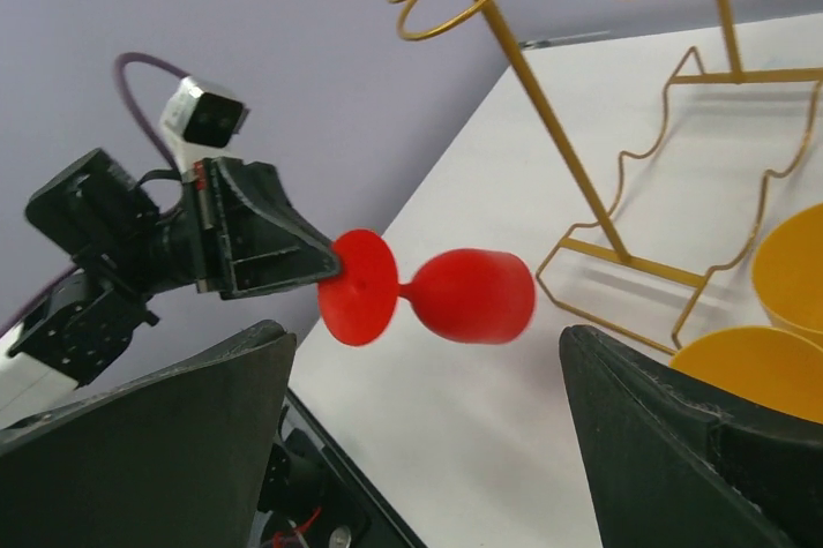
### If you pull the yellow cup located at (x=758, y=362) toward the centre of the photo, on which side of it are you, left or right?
Left

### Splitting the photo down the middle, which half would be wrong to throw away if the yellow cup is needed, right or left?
Right

